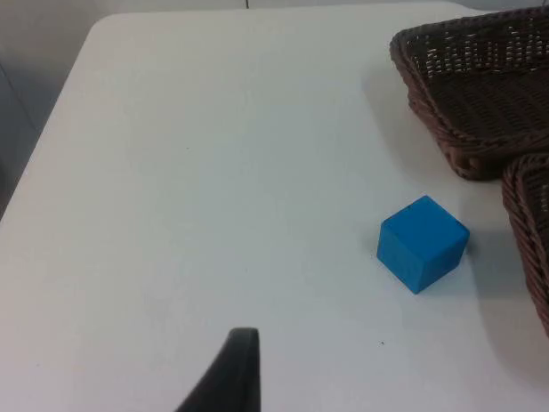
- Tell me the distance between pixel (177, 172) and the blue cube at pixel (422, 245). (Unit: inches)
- roughly 10.3 inches
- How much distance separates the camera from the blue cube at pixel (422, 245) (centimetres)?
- The blue cube at pixel (422, 245) sits about 42.1 centimetres away.
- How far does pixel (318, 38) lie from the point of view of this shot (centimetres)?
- Depth: 69.7 centimetres.
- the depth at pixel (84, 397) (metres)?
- Depth: 0.409 metres.
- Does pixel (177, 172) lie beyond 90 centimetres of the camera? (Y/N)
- N
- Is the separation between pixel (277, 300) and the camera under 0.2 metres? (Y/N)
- N
